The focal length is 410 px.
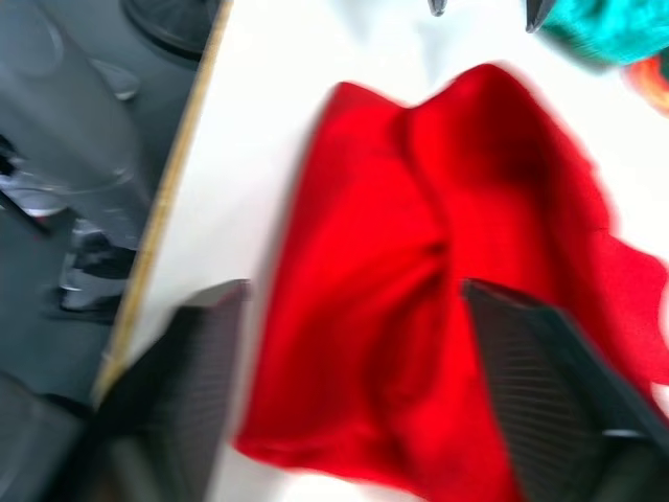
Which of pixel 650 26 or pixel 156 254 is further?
pixel 650 26

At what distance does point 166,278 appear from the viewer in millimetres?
145

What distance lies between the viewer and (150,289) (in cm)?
14.2

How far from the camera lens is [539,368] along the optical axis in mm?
69

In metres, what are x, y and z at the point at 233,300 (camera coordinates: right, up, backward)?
(-0.022, -0.012, -0.090)

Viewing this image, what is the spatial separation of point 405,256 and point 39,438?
300mm

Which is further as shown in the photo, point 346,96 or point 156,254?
point 346,96

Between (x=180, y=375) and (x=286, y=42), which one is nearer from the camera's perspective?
(x=180, y=375)

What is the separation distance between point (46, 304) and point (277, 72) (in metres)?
0.82

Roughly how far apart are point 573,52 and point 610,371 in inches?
14.21

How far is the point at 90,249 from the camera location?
77.1 centimetres

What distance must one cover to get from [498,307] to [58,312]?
36.47 inches

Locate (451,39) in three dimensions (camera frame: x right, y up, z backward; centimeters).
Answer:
(8.0, 14.3, -27.8)

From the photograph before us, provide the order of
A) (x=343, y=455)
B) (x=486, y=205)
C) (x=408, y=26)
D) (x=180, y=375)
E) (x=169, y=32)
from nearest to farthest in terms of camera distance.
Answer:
(x=180, y=375) < (x=343, y=455) < (x=486, y=205) < (x=408, y=26) < (x=169, y=32)

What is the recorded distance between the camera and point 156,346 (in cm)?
7.0

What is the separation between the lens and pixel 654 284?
226 millimetres

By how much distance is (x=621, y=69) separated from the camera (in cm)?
35.2

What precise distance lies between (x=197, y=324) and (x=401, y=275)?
0.10 metres

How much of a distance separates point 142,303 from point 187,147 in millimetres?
70

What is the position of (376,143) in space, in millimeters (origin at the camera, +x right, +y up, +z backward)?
(19, 48, -187)

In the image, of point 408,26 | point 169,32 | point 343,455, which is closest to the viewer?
point 343,455

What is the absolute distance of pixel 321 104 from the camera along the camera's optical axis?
209 millimetres

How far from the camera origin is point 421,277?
0.518 ft
